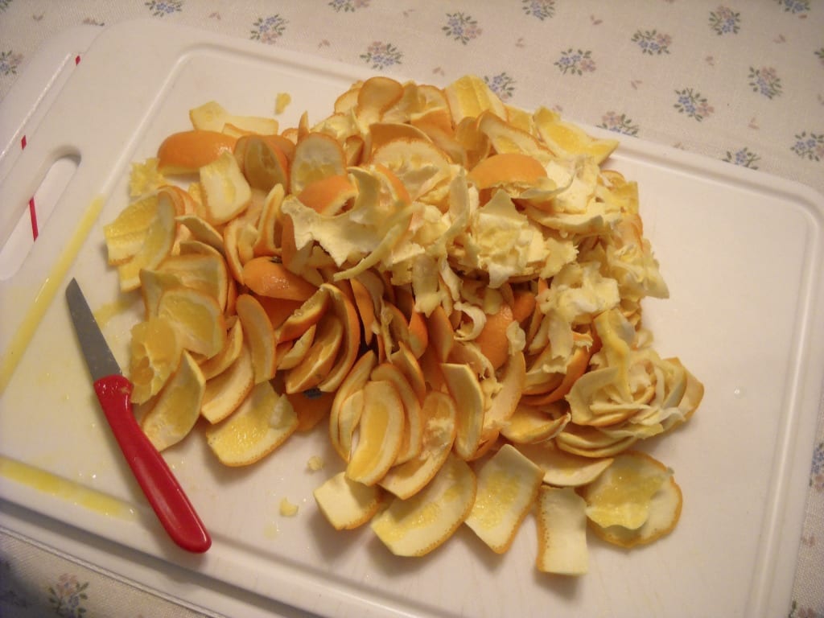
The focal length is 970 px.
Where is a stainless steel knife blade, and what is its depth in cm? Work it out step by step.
Pixel: (90, 335)
Edge pixels: (69, 282), (106, 375)
Apparent size = √((106 − 69)² + (375 − 282)²) = 100 px
Real size ≈ 6.7 cm
Depth = focal length × real size ÷ apparent size = 970 × 6.7 ÷ 100 = 65.0 cm
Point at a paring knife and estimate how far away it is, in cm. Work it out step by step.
Pixel: (133, 434)
Edge pixels: (66, 288), (192, 550)
Apparent size = √((192 − 66)² + (550 − 288)²) = 291 px
Real size ≈ 18.1 cm
Depth = focal length × real size ÷ apparent size = 970 × 18.1 ÷ 291 = 60.3 cm
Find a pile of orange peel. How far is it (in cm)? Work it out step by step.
Pixel: (409, 315)
Edge pixels: (133, 191), (668, 430)
Apparent size = √((668 − 133)² + (430 − 191)²) = 586 px
Real size ≈ 37.0 cm
Depth = focal length × real size ÷ apparent size = 970 × 37.0 ÷ 586 = 61.2 cm
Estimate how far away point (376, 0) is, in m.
0.876
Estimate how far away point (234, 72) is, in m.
0.760
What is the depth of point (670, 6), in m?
0.870
